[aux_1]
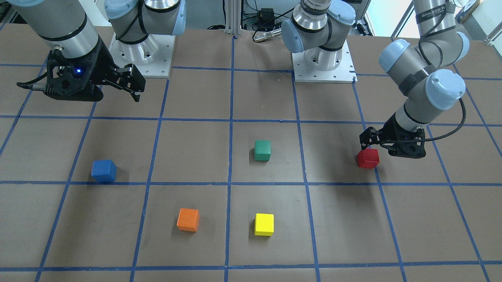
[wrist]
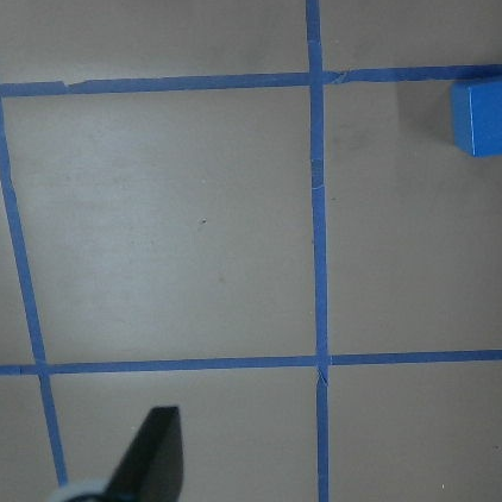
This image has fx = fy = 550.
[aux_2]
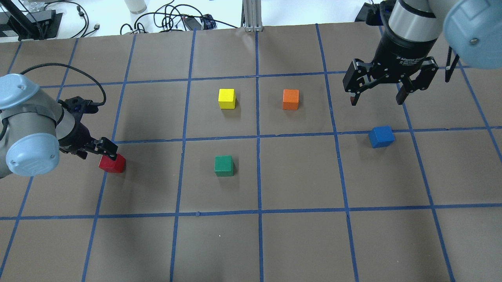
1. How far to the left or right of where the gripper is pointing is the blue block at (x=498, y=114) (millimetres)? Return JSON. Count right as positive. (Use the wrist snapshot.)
{"right_mm": 119}
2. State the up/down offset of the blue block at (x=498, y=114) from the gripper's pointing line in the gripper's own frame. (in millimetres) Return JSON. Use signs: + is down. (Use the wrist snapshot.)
{"down_mm": -107}
